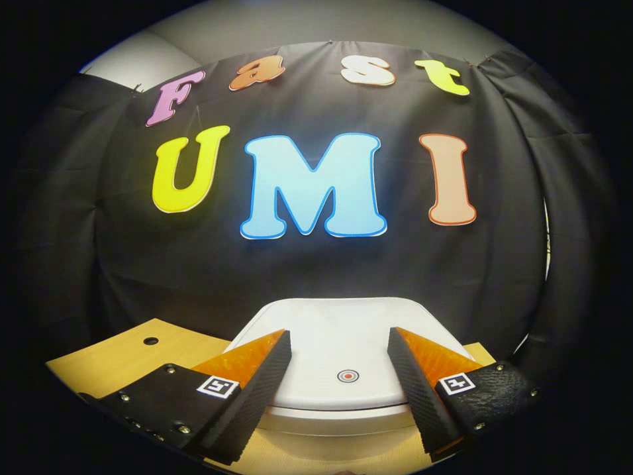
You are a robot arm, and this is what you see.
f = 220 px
Is the spot at (x=214, y=130) less than 1000 millimeters away from where the picture was taken?
(1) Yes
(2) No
=> (1) Yes
Find the distance between the spot at (x=175, y=226) and the camera.
(1) 525 millimeters
(2) 934 millimeters
=> (1) 525 millimeters
Checking: how far is the spot at (x=421, y=195) from my camera right now?
(1) 273 millimeters
(2) 466 millimeters
=> (2) 466 millimeters
Quick one: depth of the spot at (x=274, y=144)?
(1) 692 millimeters
(2) 489 millimeters
=> (2) 489 millimeters
Looking at this photo, is the spot at (x=316, y=108) or the spot at (x=441, y=361) farther from where the picture was taken?
(1) the spot at (x=441, y=361)
(2) the spot at (x=316, y=108)
=> (2) the spot at (x=316, y=108)
Tell me if the spot at (x=232, y=378) is beyond 30 millimeters from the camera.
(1) No
(2) Yes
=> (2) Yes
Measure how far the spot at (x=441, y=361) and the spot at (x=232, y=378) are from each other.
(1) 70 millimeters
(2) 114 millimeters
(3) 188 millimeters
=> (2) 114 millimeters
